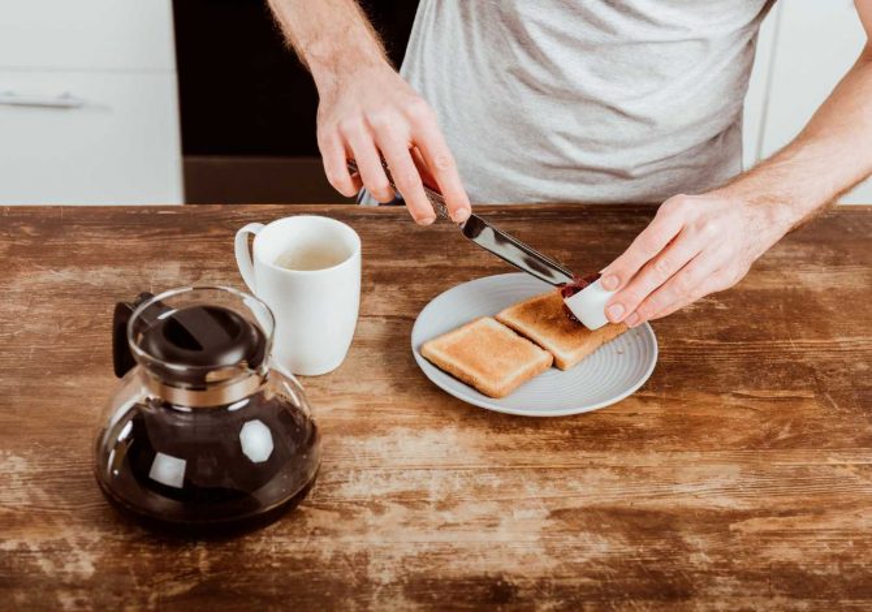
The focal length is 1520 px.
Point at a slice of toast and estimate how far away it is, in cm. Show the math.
Position in the image: (487, 357)
Opposite edges: (422, 345), (549, 366)
Apparent span = √((549 - 422)² + (366 - 345)²) = 129 px
Actual span ≈ 10.7 cm
Distance = focal length × actual span / apparent span = 1520 × 10.7 / 129 = 126.1 cm
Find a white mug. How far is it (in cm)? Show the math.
Position in the image: (305, 291)
Opposite edges: (285, 218), (328, 371)
Apparent span = √((328 - 285)² + (371 - 218)²) = 159 px
Actual span ≈ 12.9 cm
Distance = focal length × actual span / apparent span = 1520 × 12.9 / 159 = 123.3 cm
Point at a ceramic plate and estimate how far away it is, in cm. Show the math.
Position in the image: (552, 383)
Opposite edges: (417, 320), (640, 386)
Apparent span = √((640 - 417)² + (386 - 320)²) = 233 px
Actual span ≈ 19.7 cm
Distance = focal length × actual span / apparent span = 1520 × 19.7 / 233 = 128.5 cm
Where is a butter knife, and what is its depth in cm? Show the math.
Position in the image: (496, 241)
Opposite edges: (350, 160), (569, 280)
Apparent span = √((569 - 350)² + (280 - 160)²) = 250 px
Actual span ≈ 22.0 cm
Distance = focal length × actual span / apparent span = 1520 × 22.0 / 250 = 133.8 cm
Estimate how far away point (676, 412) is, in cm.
123.4
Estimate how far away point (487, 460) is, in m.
1.169
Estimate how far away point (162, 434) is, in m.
1.066
